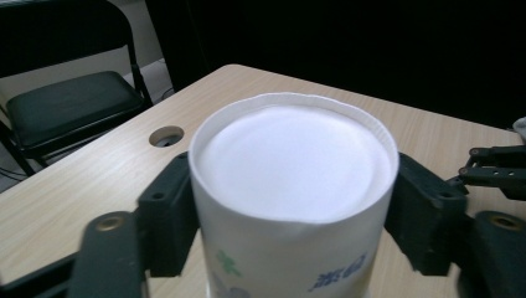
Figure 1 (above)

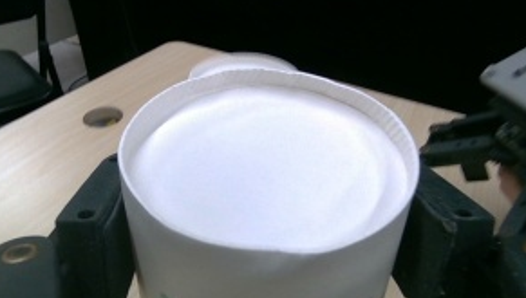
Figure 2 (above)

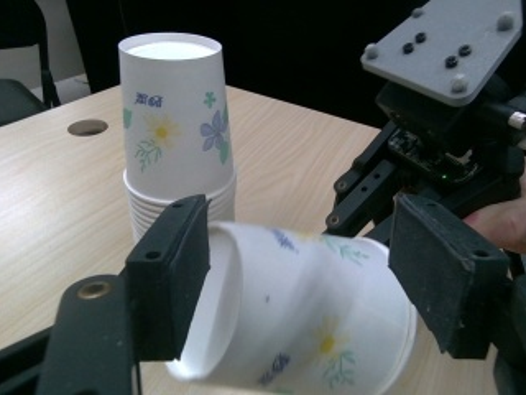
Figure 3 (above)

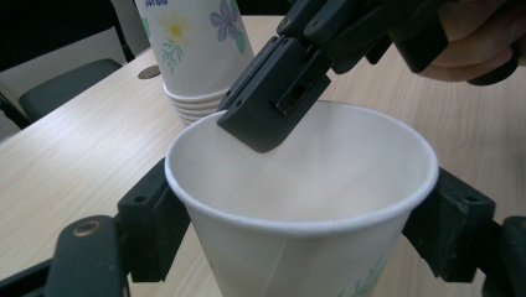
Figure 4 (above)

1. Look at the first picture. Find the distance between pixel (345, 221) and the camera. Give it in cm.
6.1 cm.
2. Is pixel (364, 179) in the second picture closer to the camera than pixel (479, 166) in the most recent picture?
Yes.
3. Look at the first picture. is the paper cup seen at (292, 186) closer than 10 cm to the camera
Yes.
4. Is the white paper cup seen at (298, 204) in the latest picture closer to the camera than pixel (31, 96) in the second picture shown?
Yes.
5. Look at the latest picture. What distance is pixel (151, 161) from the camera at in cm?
29.5 cm.
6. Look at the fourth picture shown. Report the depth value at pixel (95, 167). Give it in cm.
30.3 cm.
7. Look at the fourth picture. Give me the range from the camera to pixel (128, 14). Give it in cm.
165.2 cm.
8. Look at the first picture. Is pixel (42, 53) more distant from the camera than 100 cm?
No.
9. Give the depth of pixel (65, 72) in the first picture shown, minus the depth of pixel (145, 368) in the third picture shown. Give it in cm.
111.7 cm.
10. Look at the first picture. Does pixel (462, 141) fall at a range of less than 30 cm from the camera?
No.
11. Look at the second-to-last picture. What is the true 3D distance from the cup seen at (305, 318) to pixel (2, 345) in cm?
23.1 cm.
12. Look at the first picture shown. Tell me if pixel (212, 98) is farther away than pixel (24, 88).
No.
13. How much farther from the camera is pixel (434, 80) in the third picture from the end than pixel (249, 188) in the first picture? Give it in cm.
81.2 cm.
